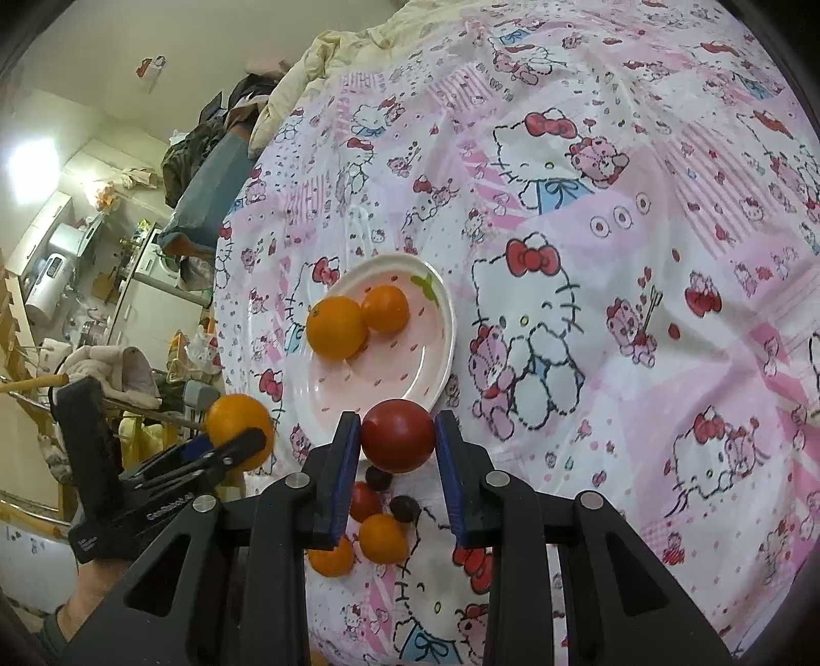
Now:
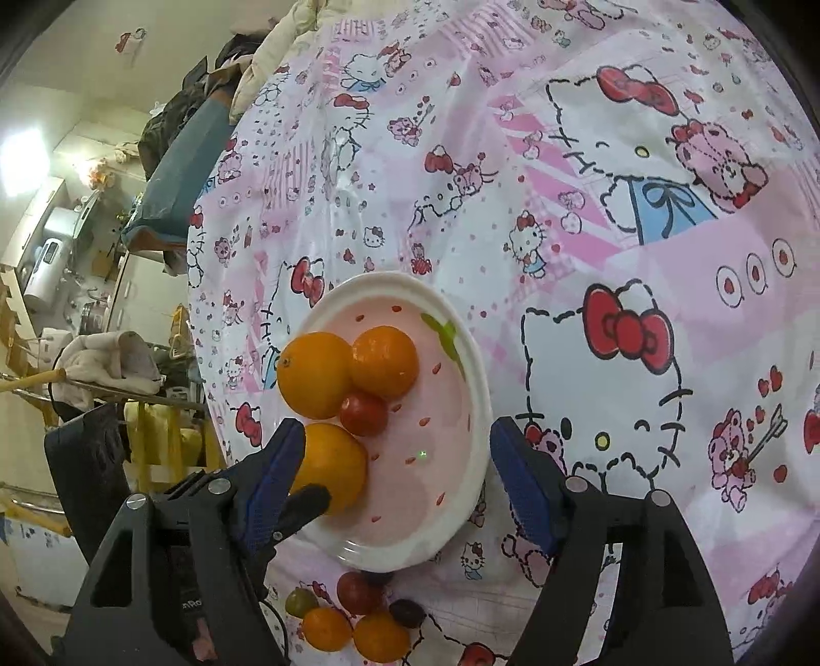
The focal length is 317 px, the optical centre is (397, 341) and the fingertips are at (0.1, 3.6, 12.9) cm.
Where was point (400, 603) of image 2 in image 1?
[398, 499]
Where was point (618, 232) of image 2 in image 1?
[526, 210]
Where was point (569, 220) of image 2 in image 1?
[498, 209]
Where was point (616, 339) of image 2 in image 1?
[525, 264]
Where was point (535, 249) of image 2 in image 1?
[478, 227]
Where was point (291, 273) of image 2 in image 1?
[312, 269]
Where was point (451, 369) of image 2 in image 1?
[430, 307]
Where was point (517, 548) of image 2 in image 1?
[483, 408]
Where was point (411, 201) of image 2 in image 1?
[403, 211]
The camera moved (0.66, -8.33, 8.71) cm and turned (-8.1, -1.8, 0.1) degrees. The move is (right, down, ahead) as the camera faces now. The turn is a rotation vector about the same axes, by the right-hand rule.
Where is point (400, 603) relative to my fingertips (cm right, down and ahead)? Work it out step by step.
Same point in image 1: (398, 499)
Lens distortion: too large to triangulate
Depth by eye ≈ 15.6 cm
Right of the camera ≈ 0.2 cm
Down from the camera ≈ 17.4 cm
From the fingertips = (right, down, depth) - fingertips = (0.2, 17.4, 15.6) - (0.1, 3.6, 12.9) = (0.1, 13.8, 2.7) cm
Between the fingers? no
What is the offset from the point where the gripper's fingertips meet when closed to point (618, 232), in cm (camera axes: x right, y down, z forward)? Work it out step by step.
Same point in image 1: (526, 210)
Lens distortion: large, but it has little effect on this depth
Without the rotation = (526, 210) rotated by (8.1, 1.8, -0.1) degrees = (548, 151)
Parallax in y = 151 - 232 = -81 px
Pixels from centre = 151 - 341 = -190 px
Depth = (focal length * move down - pixels from centre * move ahead) / parallax = (317 * (-8.33) - (-190) * 8.71) / (-81) = (-2640.61 - (-1654.9)) / (-81) = -985.71 / (-81) = 12.2 cm
Right of the camera ≈ 11.0 cm
Down from the camera ≈ -5.4 cm
From the fingertips = (right, down, depth) - fingertips = (11.0, -5.4, 12.2) - (0.1, 3.6, 12.9) = (10.9, -9.0, -0.7) cm
Between the fingers? no
